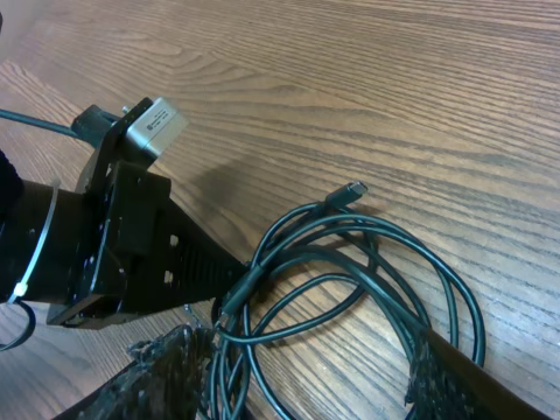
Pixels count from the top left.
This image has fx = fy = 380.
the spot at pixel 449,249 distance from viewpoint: 21 centimeters
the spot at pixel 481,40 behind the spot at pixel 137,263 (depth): 5 centimeters
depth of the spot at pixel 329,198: 25 centimeters
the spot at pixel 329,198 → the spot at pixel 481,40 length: 15 centimeters
